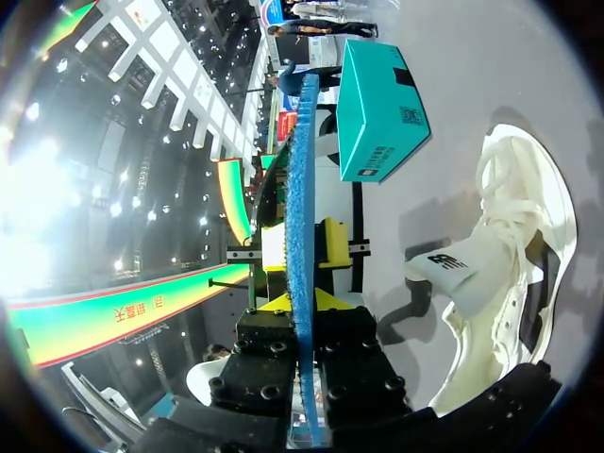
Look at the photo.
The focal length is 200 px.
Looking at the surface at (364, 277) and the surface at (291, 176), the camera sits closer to the surface at (291, 176).
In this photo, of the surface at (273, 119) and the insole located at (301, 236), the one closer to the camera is the insole located at (301, 236).
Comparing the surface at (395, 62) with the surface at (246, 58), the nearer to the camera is the surface at (395, 62).
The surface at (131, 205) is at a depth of three hundred seventy-six centimetres.
